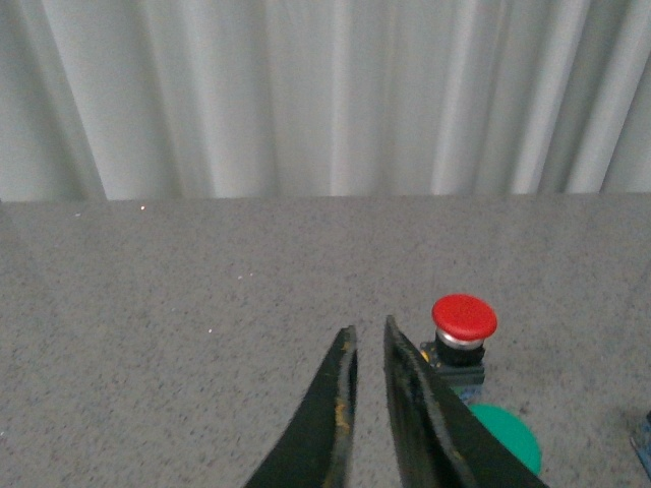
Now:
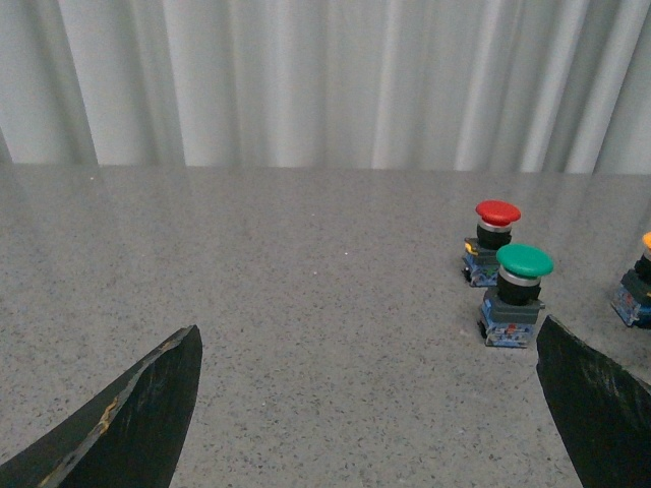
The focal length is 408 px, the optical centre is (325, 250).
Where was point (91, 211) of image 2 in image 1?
out of view
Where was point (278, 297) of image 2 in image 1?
[151, 443]
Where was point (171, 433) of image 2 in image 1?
on the gripper
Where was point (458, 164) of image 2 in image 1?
[435, 185]
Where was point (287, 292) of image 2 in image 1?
[167, 431]
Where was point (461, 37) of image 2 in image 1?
[431, 32]
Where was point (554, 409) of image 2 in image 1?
on the gripper
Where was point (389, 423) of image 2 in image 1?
out of view
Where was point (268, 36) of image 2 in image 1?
[186, 41]
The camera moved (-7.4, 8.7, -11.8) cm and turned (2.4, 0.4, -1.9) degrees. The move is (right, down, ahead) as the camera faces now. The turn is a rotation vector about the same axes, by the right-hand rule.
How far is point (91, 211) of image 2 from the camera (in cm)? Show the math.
Match in image 1: out of view, so can't triangulate
Estimated depth ≈ 52.8 cm
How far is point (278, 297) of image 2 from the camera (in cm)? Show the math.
Match in image 1: (151, 443)
Lens distortion: small
Without the rotation = (151, 443) rotated by (-2.4, -0.4, 1.9) degrees = (137, 459)
Shift in y = 459 − 297 = 162 px
Pixels from centre = 459 − 250 = 209 px
Depth = (focal length × move down − pixels from centre × move ahead) ÷ shift = (408 × 8.7 − 209 × (-11.8)) ÷ 162 = (3549.6 − (-2466.2)) ÷ 162 = 6015.8 ÷ 162 = 37.1 cm
